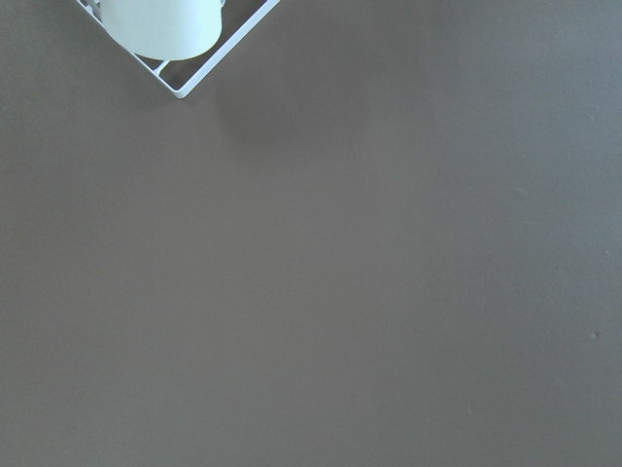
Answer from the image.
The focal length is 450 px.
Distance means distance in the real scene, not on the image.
* **range the point at column 559, row 432 to the point at column 590, row 208:** 19.0 centimetres
* **the point at column 155, row 49 distance from lens:** 29.4 centimetres
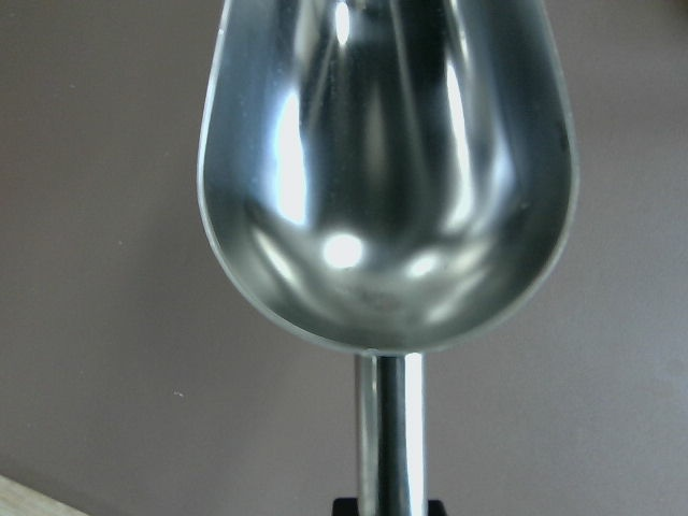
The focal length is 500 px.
* **range the point at column 108, row 411 to the point at column 321, row 306:** 24.8 centimetres
* **the point at column 59, row 165 distance from lens:** 29.0 centimetres
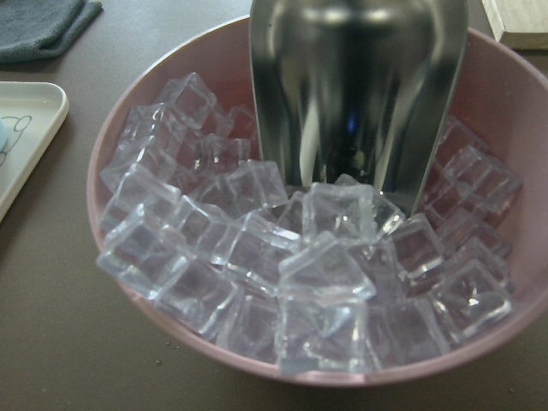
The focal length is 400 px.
* **range the point at column 305, row 196 to the point at column 138, row 63:** 29.9 centimetres
* **the point at column 205, row 55 distance from lens:** 22.1 centimetres
